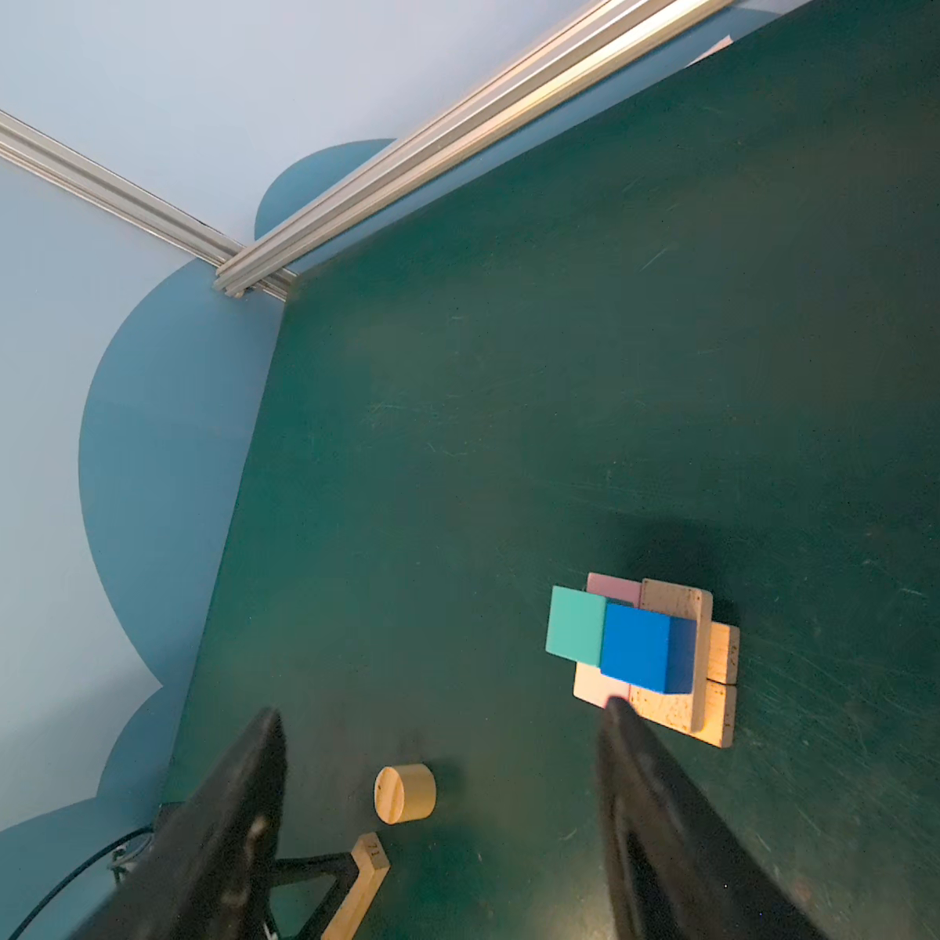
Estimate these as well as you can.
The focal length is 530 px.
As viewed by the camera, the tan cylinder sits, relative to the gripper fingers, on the left.
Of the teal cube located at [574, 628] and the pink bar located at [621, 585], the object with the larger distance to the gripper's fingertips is the pink bar.
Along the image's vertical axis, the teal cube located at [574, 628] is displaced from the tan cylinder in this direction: up.
